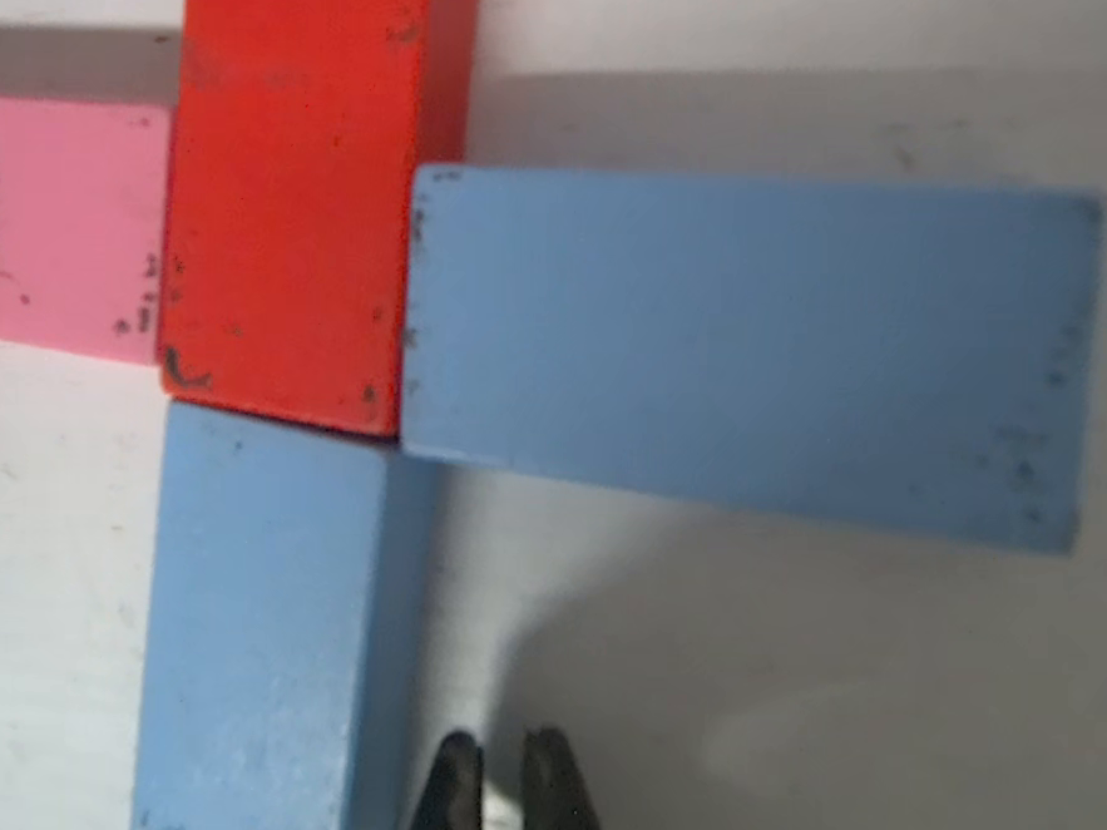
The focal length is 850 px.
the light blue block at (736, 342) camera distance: 8cm
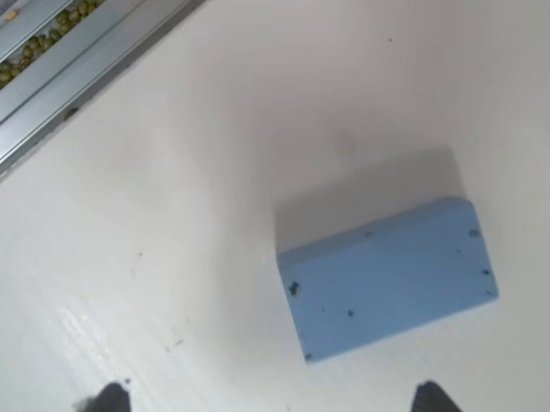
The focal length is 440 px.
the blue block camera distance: 13cm
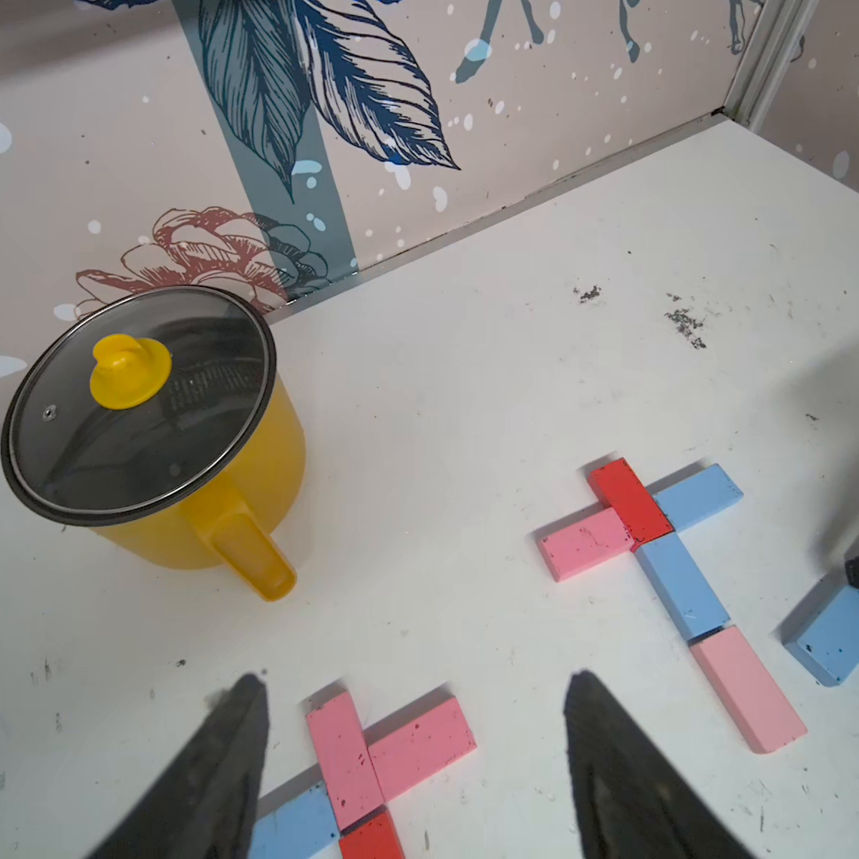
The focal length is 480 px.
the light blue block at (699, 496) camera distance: 35cm
